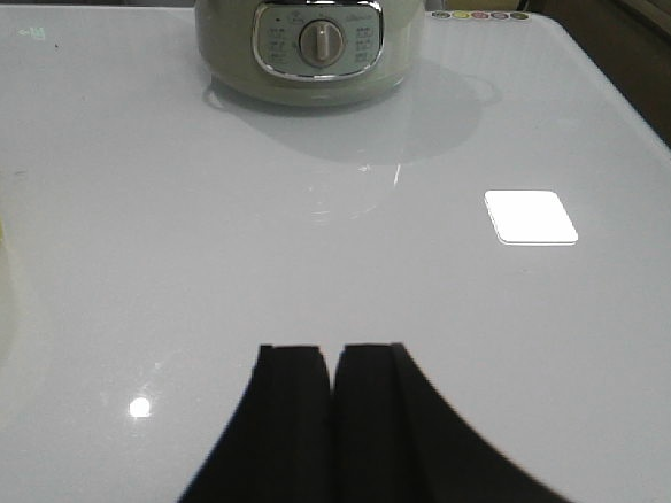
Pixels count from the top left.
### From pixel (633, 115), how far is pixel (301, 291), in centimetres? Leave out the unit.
44.0

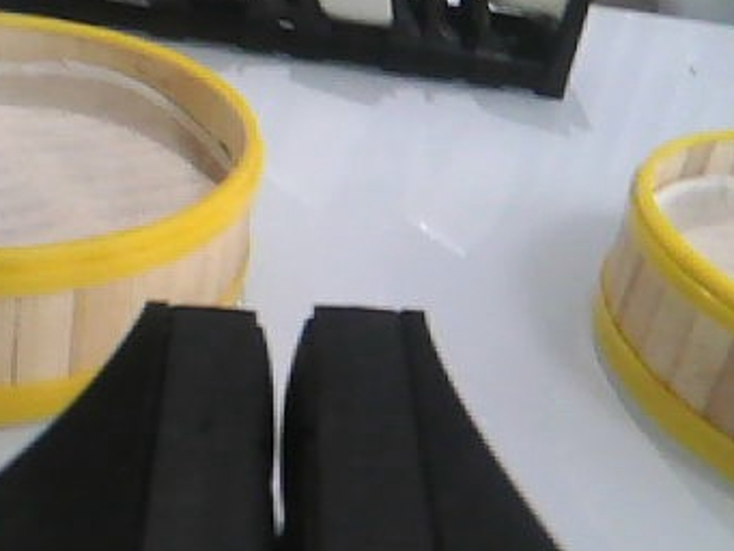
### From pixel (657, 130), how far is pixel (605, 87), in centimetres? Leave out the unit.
6.9

